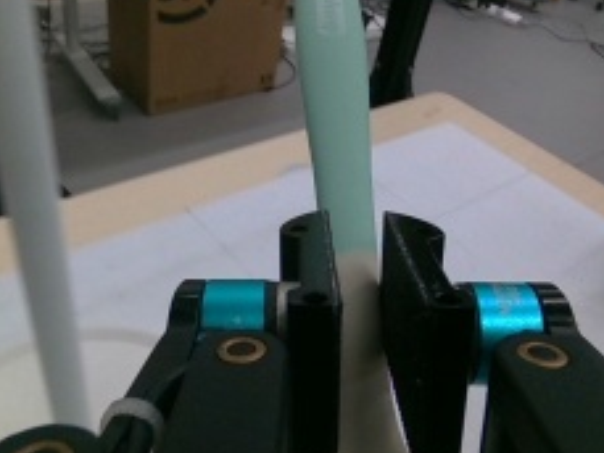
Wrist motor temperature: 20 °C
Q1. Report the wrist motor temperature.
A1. 20 °C

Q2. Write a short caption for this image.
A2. Robot gripper with a pale green handle

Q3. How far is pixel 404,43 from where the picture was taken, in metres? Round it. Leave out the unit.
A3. 1.6

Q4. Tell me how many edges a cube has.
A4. A cube has 12 edges.

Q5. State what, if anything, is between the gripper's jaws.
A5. A long utensil-like object with a pale green handle and a whitish lower part is between the jaws.

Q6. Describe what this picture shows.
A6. A black gripper with shiny blue parts is around a pale green and whitish utensil-like object above a white-covered table, with a cardboard box on the floor behind.

